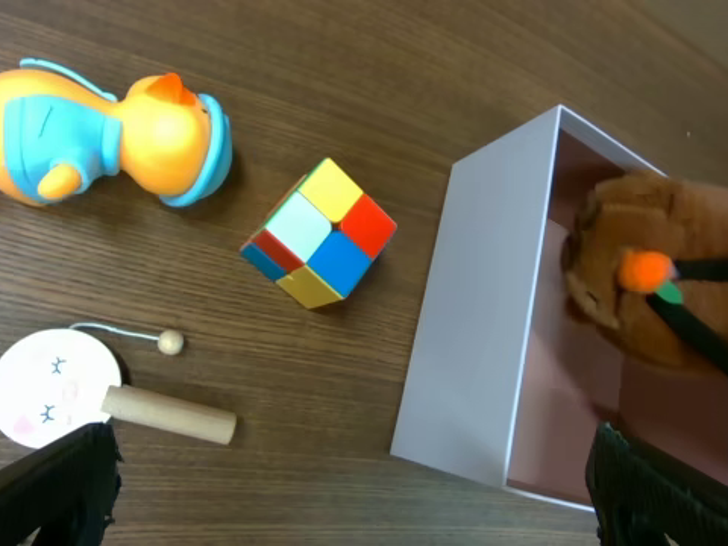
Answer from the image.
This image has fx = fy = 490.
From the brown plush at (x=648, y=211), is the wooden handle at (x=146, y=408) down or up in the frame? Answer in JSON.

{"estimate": "down"}

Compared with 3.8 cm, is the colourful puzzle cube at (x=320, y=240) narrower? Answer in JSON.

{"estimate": false}

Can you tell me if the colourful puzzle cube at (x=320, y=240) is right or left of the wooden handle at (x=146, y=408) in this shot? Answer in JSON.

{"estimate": "right"}

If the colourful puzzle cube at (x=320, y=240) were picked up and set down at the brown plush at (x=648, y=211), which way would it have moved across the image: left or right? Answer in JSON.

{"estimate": "right"}

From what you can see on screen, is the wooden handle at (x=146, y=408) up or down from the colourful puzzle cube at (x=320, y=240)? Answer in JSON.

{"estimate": "down"}

